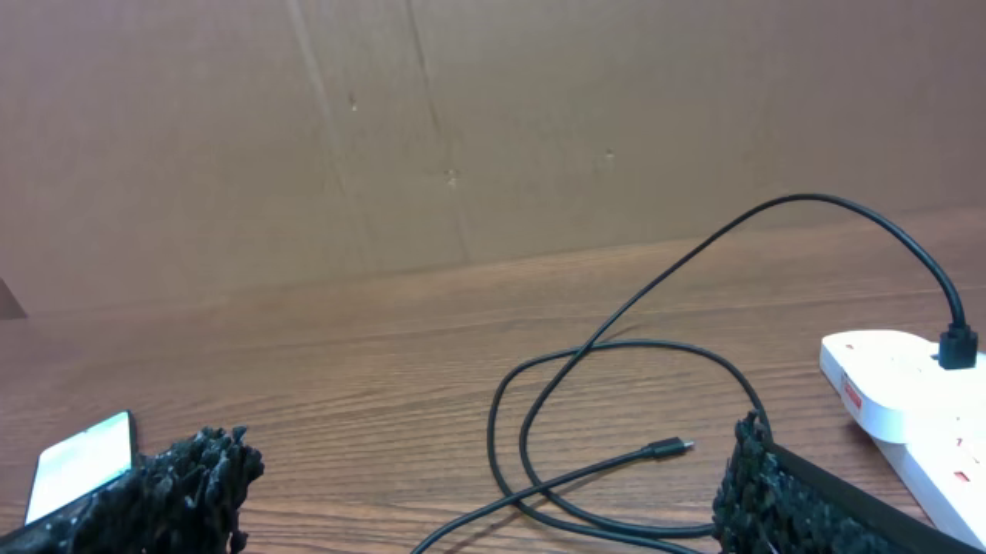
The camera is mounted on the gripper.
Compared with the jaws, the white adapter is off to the right.
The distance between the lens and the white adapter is 25.0 cm.
